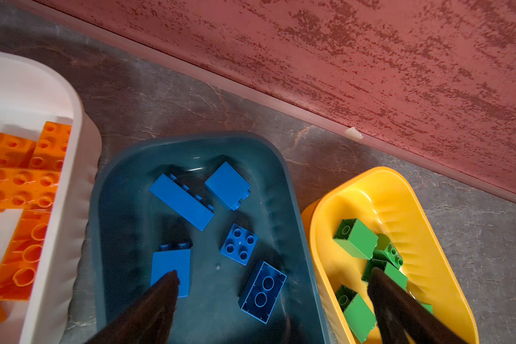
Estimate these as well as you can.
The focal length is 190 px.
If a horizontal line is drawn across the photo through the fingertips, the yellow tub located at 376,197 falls above it.
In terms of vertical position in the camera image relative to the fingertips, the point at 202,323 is further down.
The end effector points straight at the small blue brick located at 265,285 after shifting 8mm left and 110mm down.
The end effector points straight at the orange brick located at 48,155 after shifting 208mm left and 18mm up.
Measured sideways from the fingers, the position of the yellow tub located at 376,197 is 156mm right.
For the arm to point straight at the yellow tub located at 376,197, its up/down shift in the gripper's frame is 75mm down.
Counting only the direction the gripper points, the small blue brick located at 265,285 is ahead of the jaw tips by 75mm.
